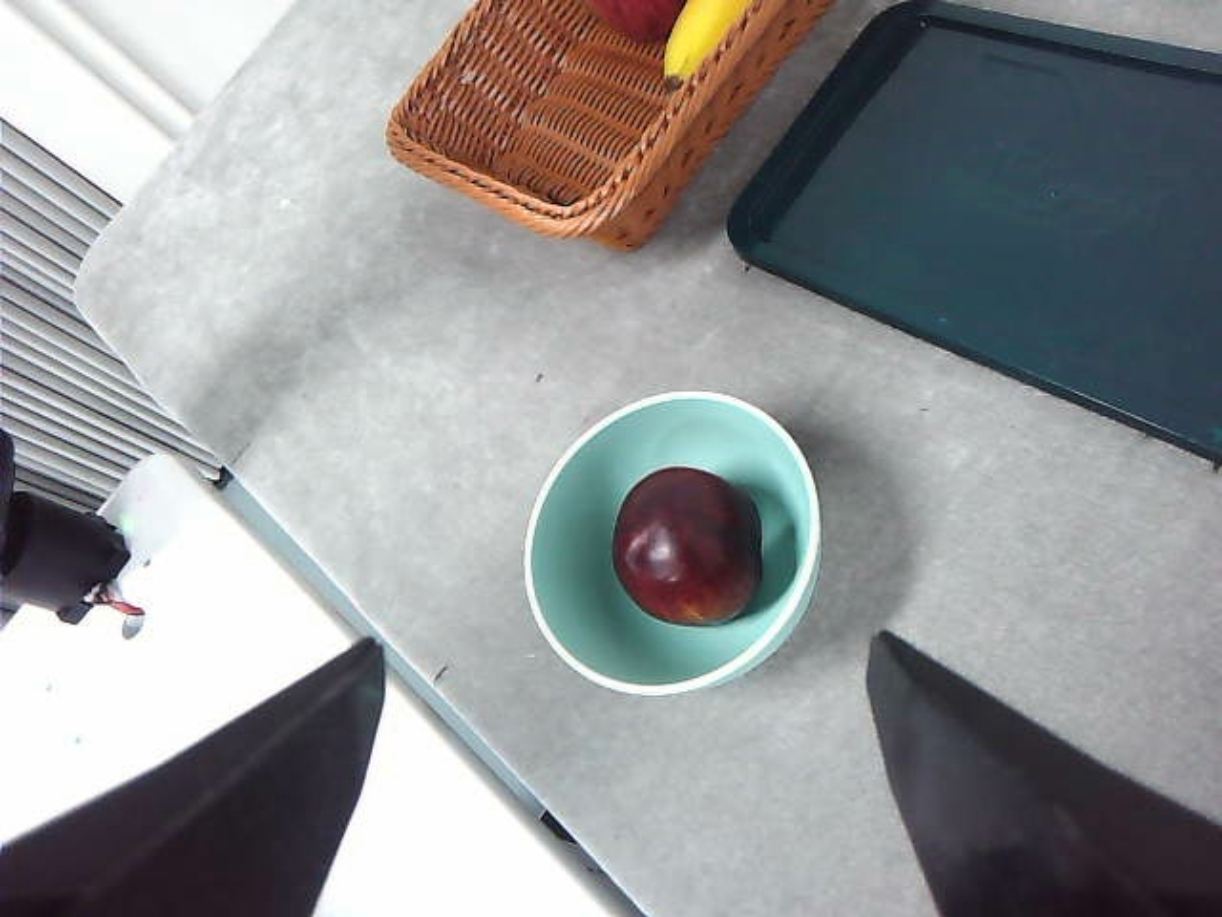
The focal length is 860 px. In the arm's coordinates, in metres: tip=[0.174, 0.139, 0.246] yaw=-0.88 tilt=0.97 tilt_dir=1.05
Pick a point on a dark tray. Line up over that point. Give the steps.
Dark tray: pixel (995, 182)
Going straight down, the gripper lands at: (915, 831)
Offset right in the image ~ 0.076 m
Offset up in the image ~ 0.259 m
Image right, in the arm's axes = (cos(yaw), sin(yaw)) = (cos(-0.88), sin(-0.88)) = (0.637, -0.771)
Image up, in the arm's axes = (-sin(yaw), cos(yaw)) = (0.771, 0.637)
Move = offset right * image right + offset up * image up = 0.076 * (0.637, -0.771) + 0.259 * (0.771, 0.637) = (0.248, 0.106) m
Target = tip + move = (0.174, 0.139) + (0.248, 0.106) = (0.422, 0.245) m
Length of the move = sqrt(0.248**2 + 0.106**2) = 0.270 m
Lined up before the move (within 0.02 m)? 0.270 >= 0.02, so no
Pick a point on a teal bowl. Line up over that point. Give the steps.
Teal bowl: pixel (634, 654)
Going straight down, the gripper lands at: (915, 831)
Offset right in the image ~ -0.092 m
Offset up in the image ~ 0.064 m
Image right, in the arm's axes = (cos(yaw), sin(yaw)) = (cos(-0.88), sin(-0.88)) = (0.637, -0.771)
Image up, in the arm's axes = (-sin(yaw), cos(yaw)) = (0.771, 0.637)
Move = offset right * image right + offset up * image up = -0.092 * (0.637, -0.771) + 0.064 * (0.771, 0.637) = (-0.009, 0.112) m
Target = tip + move = (0.174, 0.139) + (-0.009, 0.112) = (0.165, 0.251) m
Length of the move = sqrt((-0.009)**2 + 0.112**2) = 0.112 m
Lined up before the move (within 0.02 m)? 0.112 >= 0.02, so no
